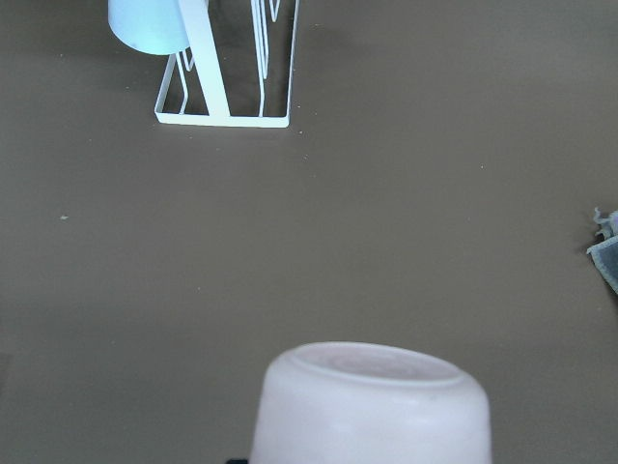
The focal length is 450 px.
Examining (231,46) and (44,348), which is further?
(231,46)

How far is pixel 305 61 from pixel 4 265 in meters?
0.35

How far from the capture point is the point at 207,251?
38.5cm

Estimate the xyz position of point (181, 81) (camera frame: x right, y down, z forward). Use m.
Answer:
(-0.136, -0.156, 0.469)

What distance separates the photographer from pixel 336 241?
0.39 metres

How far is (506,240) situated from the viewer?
389mm

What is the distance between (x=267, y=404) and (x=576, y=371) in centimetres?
33.1

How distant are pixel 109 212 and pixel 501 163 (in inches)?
14.42

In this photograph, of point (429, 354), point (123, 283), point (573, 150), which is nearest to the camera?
point (429, 354)

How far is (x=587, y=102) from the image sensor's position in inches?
17.95

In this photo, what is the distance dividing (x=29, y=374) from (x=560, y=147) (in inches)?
19.84

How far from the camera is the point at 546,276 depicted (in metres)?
0.37

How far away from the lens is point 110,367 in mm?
343

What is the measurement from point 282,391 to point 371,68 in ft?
1.45

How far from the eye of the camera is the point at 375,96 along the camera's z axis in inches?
18.16

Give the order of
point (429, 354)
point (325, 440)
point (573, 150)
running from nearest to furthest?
point (325, 440), point (429, 354), point (573, 150)

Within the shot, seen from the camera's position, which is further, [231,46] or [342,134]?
[231,46]

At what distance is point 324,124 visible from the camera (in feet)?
1.46

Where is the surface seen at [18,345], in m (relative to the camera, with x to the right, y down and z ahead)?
(-0.230, 0.091, 0.350)

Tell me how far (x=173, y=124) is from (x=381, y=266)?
24.9 centimetres

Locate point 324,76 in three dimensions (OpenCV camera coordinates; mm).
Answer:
(16, -163, 473)

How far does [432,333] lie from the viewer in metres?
0.35

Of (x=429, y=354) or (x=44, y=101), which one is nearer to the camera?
(x=429, y=354)
